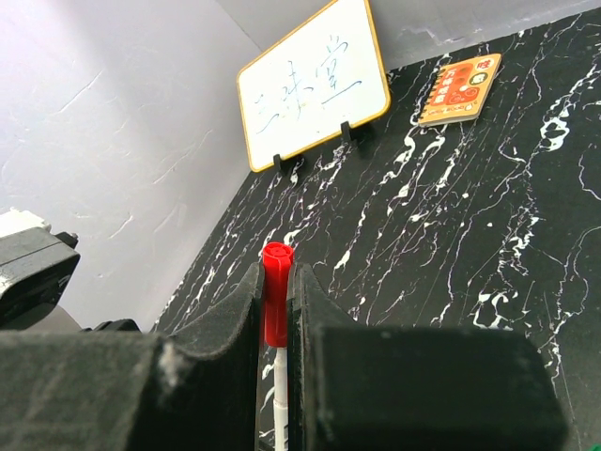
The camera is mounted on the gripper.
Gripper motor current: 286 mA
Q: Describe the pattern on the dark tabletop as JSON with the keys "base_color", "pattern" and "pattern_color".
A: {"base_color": "black", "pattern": "marble-like veins", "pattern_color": "white"}
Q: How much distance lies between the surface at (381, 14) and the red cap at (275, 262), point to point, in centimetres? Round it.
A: 58 centimetres.
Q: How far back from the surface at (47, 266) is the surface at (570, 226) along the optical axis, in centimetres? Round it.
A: 14 centimetres.
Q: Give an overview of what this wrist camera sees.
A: A dark gripper holds a slim white object with a red top, over a black surface with white veining. Further back, a small whiteboard with a yellow frame and handwriting stands near a spiral-bound notebook with an orange cover. A pale wall runs along the left and back of the scene.
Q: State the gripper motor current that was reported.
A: 286 mA
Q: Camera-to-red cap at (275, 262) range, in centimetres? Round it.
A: 14 centimetres.
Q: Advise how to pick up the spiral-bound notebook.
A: Grip its edges, avoiding the spiral binding.
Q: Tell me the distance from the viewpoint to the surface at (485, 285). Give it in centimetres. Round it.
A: 31 centimetres.
